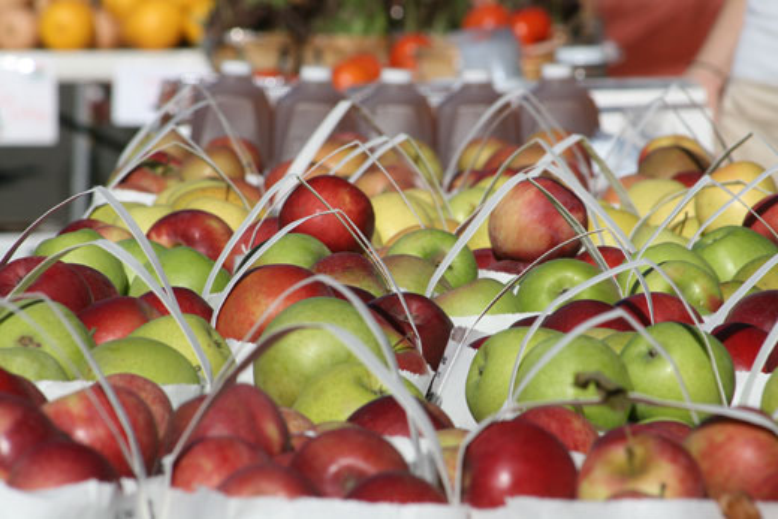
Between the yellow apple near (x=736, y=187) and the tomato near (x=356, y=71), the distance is 118 cm.
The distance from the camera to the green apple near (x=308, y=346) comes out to 115 cm.
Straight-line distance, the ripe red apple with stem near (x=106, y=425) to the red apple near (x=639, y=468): 32 cm.
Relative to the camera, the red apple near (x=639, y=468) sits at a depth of 96 cm.
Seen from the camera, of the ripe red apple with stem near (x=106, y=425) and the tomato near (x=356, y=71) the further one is the tomato.
